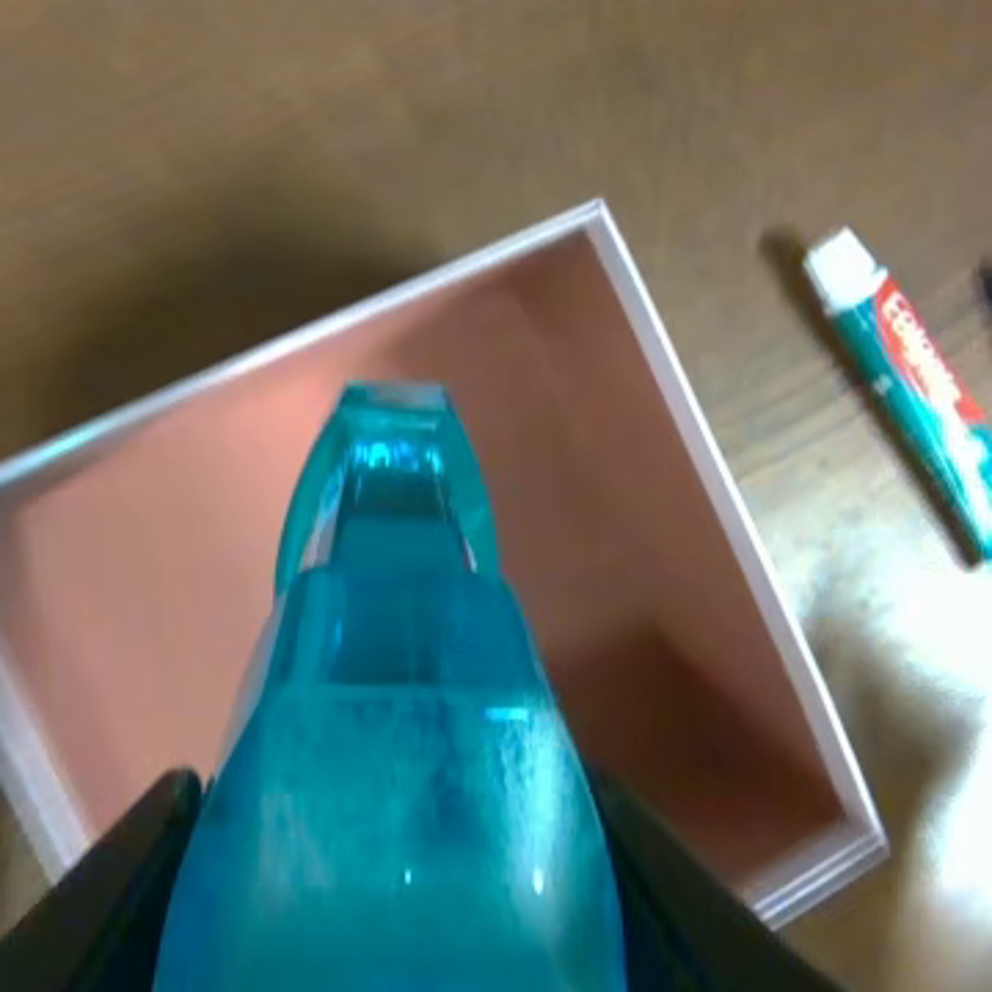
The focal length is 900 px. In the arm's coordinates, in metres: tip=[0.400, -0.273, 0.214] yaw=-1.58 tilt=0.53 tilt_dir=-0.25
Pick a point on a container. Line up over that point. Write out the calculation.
Container: at (81, 563)
Spot straight below the gripper: (388, 814)
Error right in the image ≈ -0.075 m
Error up in the image ≈ 0.022 m
Image right, in the arm's axes = (cos(yaw), sin(yaw)) = (cos(-1.58), sin(-1.58)) = (-0.009, -1.000)
Image up, in the arm's axes = (-sin(yaw), cos(yaw)) = (1.000, -0.009)
Move = error right × image right + error up × image up = -0.075 × (-0.009, -1.000) + 0.022 × (1.000, -0.009) = (0.023, 0.075) m
Target = tip + move = (0.400, -0.273) + (0.023, 0.075) = (0.423, -0.198) m
Length of the move = √(0.023² + 0.075²) = 0.078 m
Already lined up (within 0.02 m)? 0.078 ≥ 0.02, so no
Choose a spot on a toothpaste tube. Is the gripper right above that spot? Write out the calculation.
Toothpaste tube: at (938, 417)
Spot straight below the gripper: (388, 814)
Error right in the image ≈ 0.234 m
Error up in the image ≈ 0.081 m
Image right, in the arm's axes = (cos(yaw), sin(yaw)) = (cos(-1.58), sin(-1.58)) = (-0.009, -1.000)
Image up, in the arm's axes = (-sin(yaw), cos(yaw)) = (1.000, -0.009)
Move = error right × image right + error up × image up = 0.234 × (-0.009, -1.000) + 0.081 × (1.000, -0.009) = (0.079, -0.235) m
Target = tip + move = (0.400, -0.273) + (0.079, -0.235) = (0.479, -0.508) m
Length of the move = √(0.079² + (-0.235)²) = 0.248 m
Lined up (within 0.02 m)? 0.248 ≥ 0.02, so no
